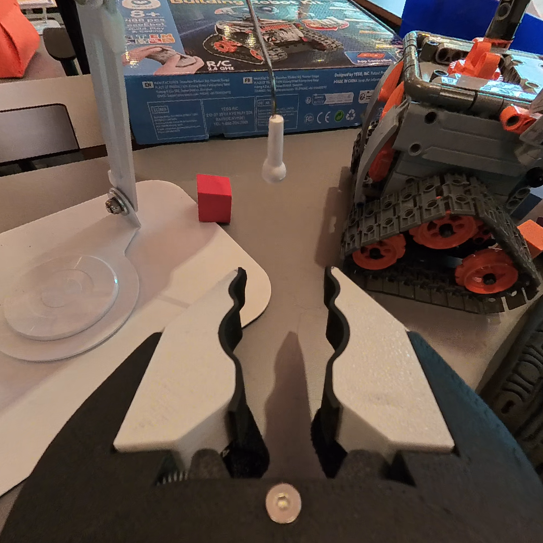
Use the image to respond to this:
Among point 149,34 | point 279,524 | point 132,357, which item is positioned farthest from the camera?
point 149,34

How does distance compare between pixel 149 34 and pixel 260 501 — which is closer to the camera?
pixel 260 501

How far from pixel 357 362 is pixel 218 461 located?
0.142ft

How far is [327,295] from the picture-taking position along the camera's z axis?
0.13 metres

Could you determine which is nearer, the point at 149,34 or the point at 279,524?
the point at 279,524

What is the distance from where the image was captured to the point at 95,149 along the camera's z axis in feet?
0.99

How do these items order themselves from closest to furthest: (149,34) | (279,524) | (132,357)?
(279,524), (132,357), (149,34)

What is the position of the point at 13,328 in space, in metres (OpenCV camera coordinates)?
(-0.148, 0.035, 0.173)

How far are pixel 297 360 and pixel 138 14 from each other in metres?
0.41

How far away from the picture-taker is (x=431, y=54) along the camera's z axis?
0.19m

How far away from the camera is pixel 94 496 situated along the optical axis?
2.01 inches

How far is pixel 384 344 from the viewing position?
0.276 ft

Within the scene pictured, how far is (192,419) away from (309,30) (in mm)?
423

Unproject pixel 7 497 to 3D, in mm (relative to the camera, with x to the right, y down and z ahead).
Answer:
(-121, 105, 129)

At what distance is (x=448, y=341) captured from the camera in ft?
0.61

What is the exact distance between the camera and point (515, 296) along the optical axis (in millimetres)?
190

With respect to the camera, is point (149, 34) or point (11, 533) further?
point (149, 34)

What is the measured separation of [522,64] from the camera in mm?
171

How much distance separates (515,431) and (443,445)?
0.14m

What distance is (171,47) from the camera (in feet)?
1.00

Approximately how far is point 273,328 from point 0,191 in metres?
0.25

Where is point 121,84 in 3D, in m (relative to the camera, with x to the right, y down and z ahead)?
(-0.065, -0.080, 0.142)

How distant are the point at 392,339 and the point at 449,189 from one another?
117 mm
